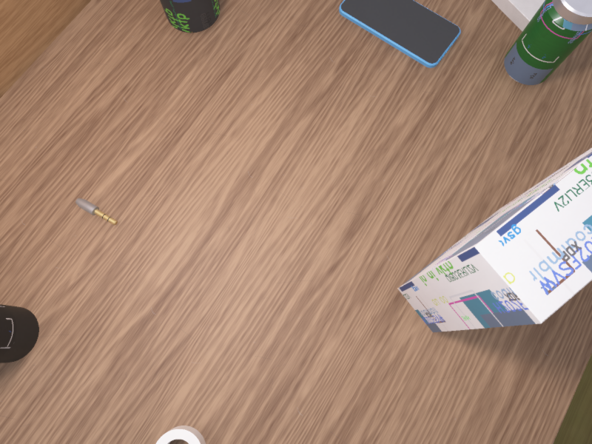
Question: Determine whether the phone seen at (405,27) is located at a distance greater than 60 inches from the camera. Write 1 for yes and 0 for no.
Answer: 0

Question: Pick the nearer of point (430,318) and the box seen at (513,259).
Answer: the box seen at (513,259)

Question: Please estimate how far the phone seen at (405,27) lies from point (533,5). Report lengths in inches.
Answer: 7 inches

Question: Does point (586,31) appear closer to the camera than point (211,94) in this picture? Write 1 for yes and 0 for no.
Answer: 1

Question: How far off is the plug seen at (94,210) from the box seen at (513,259), in inches?
Answer: 17 inches

Question: Give the depth of the plug seen at (94,210) relative to the camera. Report lengths in inches.
Answer: 20 inches

Question: Tell which is farther away: point (256,43) or point (565,13).
Answer: point (256,43)

